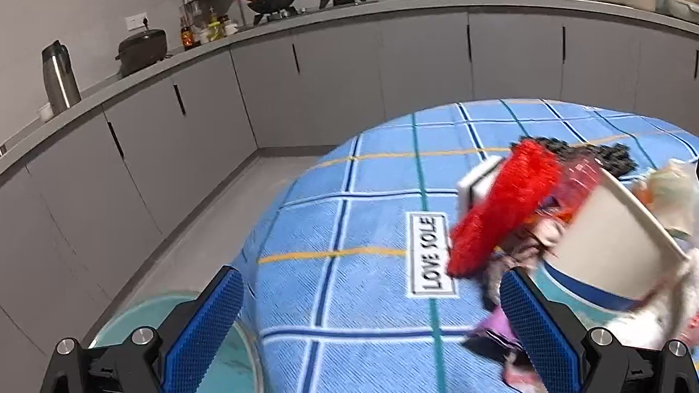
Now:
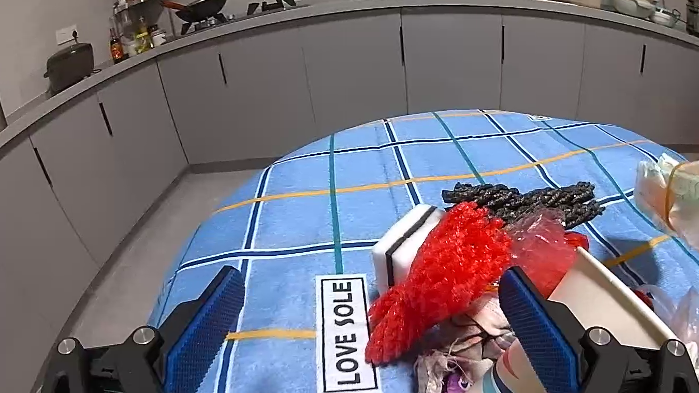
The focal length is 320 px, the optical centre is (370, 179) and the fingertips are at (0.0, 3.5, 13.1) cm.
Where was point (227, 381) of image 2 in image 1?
[329, 285]
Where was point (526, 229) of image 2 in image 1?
[572, 166]
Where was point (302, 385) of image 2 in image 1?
[393, 288]
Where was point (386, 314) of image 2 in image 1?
[465, 230]
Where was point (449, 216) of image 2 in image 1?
[517, 149]
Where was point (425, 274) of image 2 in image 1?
[497, 192]
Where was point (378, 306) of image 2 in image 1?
[458, 226]
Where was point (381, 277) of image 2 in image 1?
[463, 204]
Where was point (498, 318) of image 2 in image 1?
[550, 232]
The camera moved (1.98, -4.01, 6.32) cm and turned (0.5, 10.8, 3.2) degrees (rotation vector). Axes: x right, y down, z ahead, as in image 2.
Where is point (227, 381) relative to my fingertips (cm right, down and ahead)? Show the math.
Match in image 1: (329, 285)
Lens distortion: too large to triangulate
Estimated depth ≈ 15.2 cm
Right of the camera ≈ -8.7 cm
Down from the camera ≈ 12.3 cm
From the fingertips = (right, down, depth) - fingertips = (-8.7, 12.3, 15.2) - (0.0, 3.5, 13.1) = (-8.7, 8.8, 2.1) cm
Would closing now pinch that exact spot? no
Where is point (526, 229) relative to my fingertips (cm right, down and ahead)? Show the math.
Match in image 1: (572, 166)
Lens distortion: too large to triangulate
Estimated depth ≈ 13.6 cm
Right of the camera ≈ 7.3 cm
Down from the camera ≈ 2.3 cm
From the fingertips = (right, down, depth) - fingertips = (7.3, 2.3, 13.6) - (0.0, 3.5, 13.1) = (7.3, -1.2, 0.5) cm
Would closing now pinch that exact spot? no
